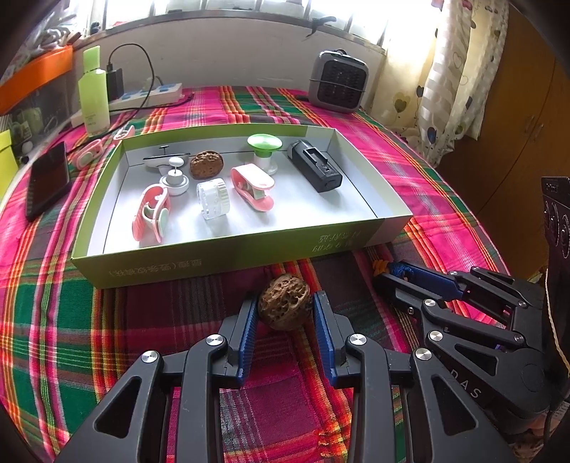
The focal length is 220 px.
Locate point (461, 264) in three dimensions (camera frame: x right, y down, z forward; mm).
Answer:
(196, 25, 187)

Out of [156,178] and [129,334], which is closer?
[129,334]

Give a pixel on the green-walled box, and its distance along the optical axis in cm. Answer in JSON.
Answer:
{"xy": [228, 262], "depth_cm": 12.5}

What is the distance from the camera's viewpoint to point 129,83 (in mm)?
346

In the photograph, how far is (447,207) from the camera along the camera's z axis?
9.91 inches

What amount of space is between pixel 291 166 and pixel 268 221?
0.084 metres

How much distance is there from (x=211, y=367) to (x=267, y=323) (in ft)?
0.155

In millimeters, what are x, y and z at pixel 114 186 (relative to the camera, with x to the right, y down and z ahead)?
(-149, -49, 144)

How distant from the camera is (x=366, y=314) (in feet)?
0.446

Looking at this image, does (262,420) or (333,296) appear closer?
(262,420)

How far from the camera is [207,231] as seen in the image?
5.92 inches

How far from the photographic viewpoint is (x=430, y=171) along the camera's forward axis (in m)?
0.321

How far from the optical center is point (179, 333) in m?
0.107

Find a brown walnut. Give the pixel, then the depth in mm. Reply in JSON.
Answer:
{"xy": [283, 306], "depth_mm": 105}

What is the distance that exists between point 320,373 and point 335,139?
0.771 ft

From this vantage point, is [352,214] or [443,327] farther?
[352,214]

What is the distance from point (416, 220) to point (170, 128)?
32.9 centimetres

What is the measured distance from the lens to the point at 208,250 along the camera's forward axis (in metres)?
0.110

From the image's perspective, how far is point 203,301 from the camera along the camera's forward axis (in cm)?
12.2
